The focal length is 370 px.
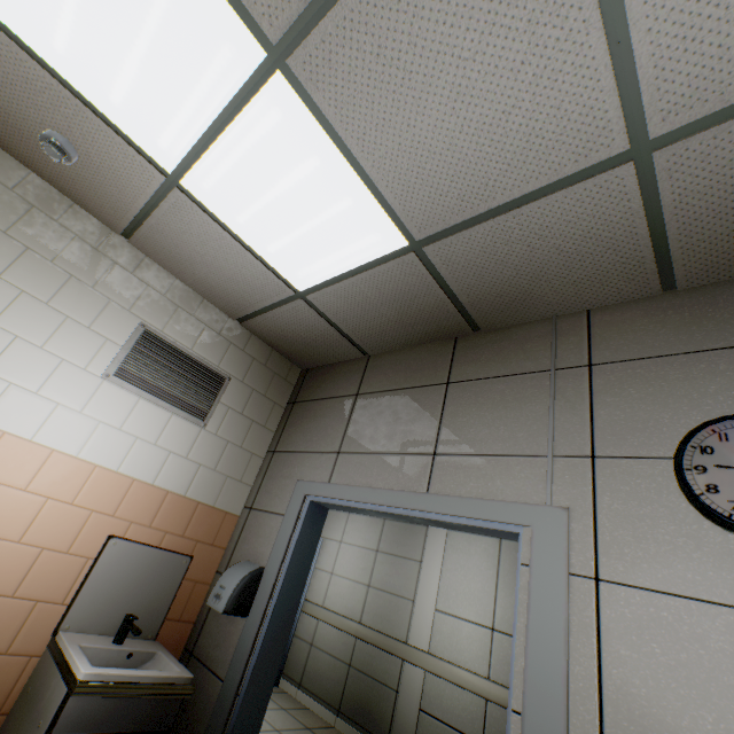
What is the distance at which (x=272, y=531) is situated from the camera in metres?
2.68

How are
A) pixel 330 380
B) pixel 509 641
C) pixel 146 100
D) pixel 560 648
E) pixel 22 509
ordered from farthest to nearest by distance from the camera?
pixel 509 641, pixel 330 380, pixel 22 509, pixel 146 100, pixel 560 648

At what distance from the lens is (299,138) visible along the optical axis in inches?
65.4

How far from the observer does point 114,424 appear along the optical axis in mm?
2465

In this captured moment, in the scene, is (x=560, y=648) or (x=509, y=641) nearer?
(x=560, y=648)

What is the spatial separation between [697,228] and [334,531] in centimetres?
636

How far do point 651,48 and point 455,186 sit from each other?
0.73 meters

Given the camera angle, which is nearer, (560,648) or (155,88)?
(560,648)

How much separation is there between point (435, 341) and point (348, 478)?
1153mm

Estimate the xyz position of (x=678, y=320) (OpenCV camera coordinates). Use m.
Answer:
(1.46, -0.22, 1.72)

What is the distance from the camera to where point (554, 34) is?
1.15 meters

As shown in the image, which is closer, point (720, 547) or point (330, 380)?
point (720, 547)

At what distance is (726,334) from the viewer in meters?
1.57

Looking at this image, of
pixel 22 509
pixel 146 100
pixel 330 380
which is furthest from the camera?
pixel 330 380

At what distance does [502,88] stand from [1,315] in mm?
2818

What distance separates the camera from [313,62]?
4.57ft

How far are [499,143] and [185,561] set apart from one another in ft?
10.4

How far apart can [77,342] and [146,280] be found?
647 millimetres

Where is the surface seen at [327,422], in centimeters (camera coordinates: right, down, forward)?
(-32, 45, 297)

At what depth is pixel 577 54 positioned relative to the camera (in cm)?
117

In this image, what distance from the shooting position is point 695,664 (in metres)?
1.14

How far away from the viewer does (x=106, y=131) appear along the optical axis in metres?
1.92

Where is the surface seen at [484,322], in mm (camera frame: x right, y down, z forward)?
(759, -285, 2371)
